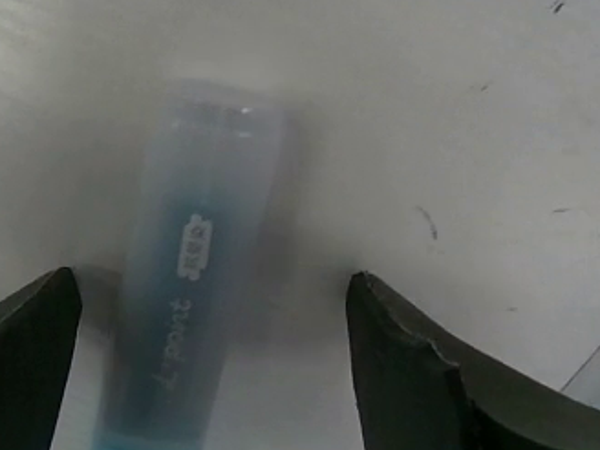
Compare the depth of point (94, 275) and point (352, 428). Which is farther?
point (352, 428)
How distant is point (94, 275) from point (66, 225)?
0.013 m
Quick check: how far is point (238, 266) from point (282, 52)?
0.042 m
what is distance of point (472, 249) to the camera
0.151 m
